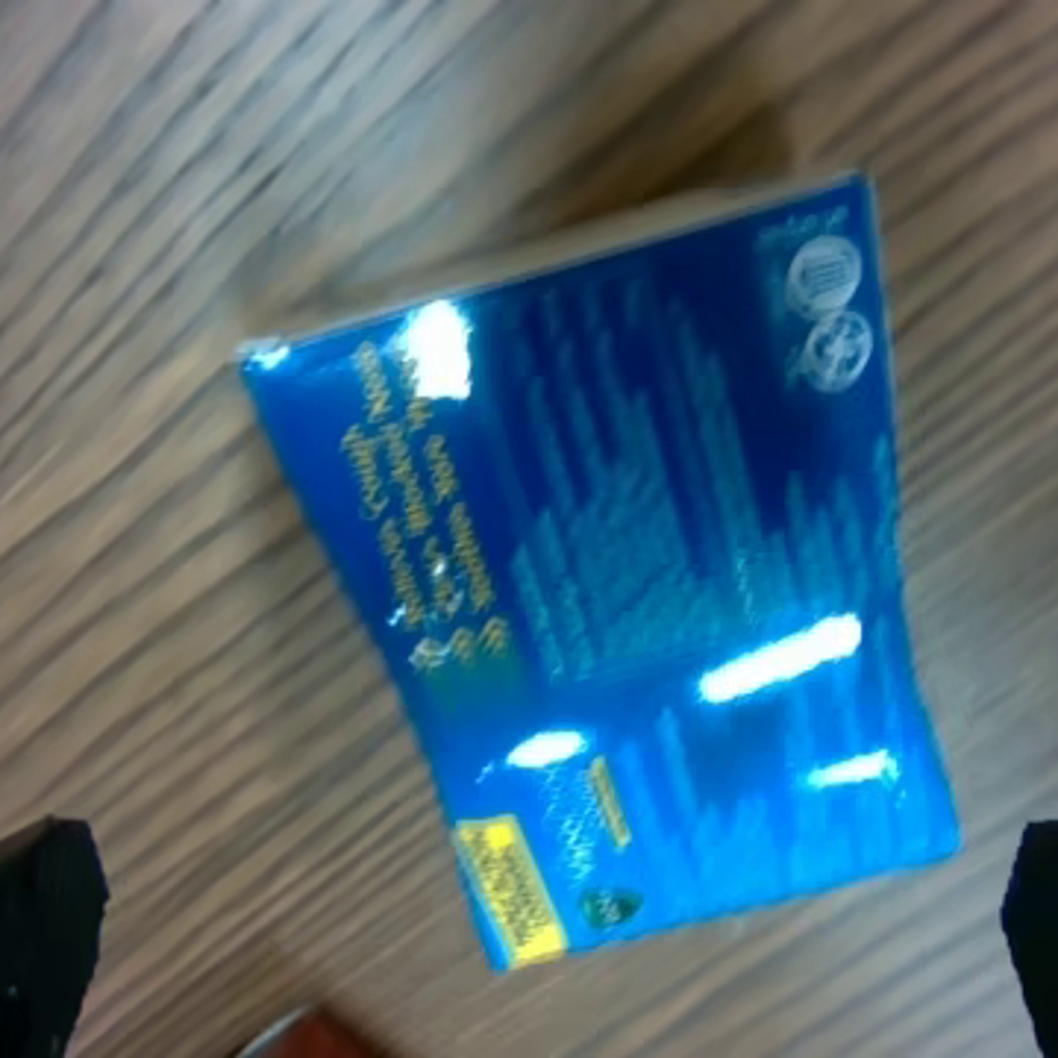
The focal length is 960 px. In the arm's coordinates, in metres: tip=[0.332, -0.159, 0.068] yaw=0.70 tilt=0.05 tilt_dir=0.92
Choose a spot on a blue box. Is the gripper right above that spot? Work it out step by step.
Blue box: at (586, 439)
Where the gripper would land: (527, 643)
Error right in the image ≈ 0.007 m
Error up in the image ≈ 0.029 m
Image right, in the arm's axes = (cos(yaw), sin(yaw)) = (cos(0.70), sin(0.70)) = (0.765, 0.644)
Image up, in the arm's axes = (-sin(yaw), cos(yaw)) = (-0.644, 0.765)
Move = error right × image right + error up × image up = 0.007 × (0.765, 0.644) + 0.029 × (-0.644, 0.765) = (-0.013, 0.027) m
Target = tip + move = (0.332, -0.159) + (-0.013, 0.027) = (0.319, -0.132) m
Distance to move = √((-0.013)² + 0.027²) = 0.030 m
Lined up (within 0.02 m)? 0.030 ≥ 0.02, so no
